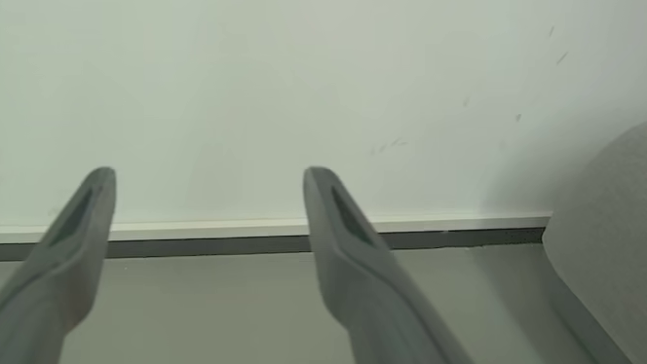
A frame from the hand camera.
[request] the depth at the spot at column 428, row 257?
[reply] Roughly 84.0 cm
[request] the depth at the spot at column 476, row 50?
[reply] Roughly 66.6 cm
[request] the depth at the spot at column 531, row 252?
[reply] Roughly 88.3 cm
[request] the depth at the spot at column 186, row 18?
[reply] Roughly 53.2 cm
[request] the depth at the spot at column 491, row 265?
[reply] Roughly 84.9 cm
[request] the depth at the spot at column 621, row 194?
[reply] Roughly 62.8 cm
